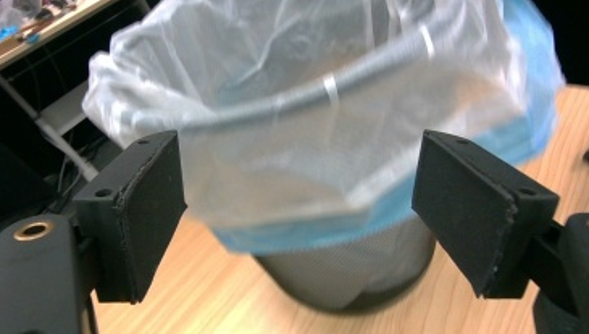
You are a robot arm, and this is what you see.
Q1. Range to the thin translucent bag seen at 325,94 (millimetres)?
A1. It's roughly 141 millimetres from the lens.

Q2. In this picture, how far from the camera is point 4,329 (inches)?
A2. Close to 1.9 inches.

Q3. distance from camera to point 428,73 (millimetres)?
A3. The depth is 143 millimetres.

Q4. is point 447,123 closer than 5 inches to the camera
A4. no

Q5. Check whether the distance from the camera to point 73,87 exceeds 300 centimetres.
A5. no

